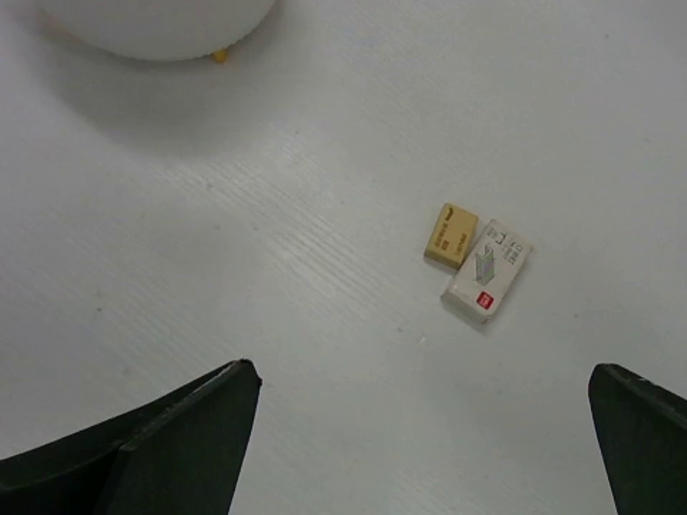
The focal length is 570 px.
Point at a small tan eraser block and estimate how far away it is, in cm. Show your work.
Location: (452, 234)
Edges: (442, 263), (462, 208)
Apparent size = sqrt((462 - 442)**2 + (263 - 208)**2) = 59 px
Physical size ~ 3.5 cm
Depth = focal length * physical size / apparent size = 570 * 3.5 / 59 = 33.8 cm
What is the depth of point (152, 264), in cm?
29.8
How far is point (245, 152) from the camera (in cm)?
32.5
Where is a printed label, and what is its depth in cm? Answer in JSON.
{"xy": [489, 271], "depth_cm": 32.1}
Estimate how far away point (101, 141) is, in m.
0.309
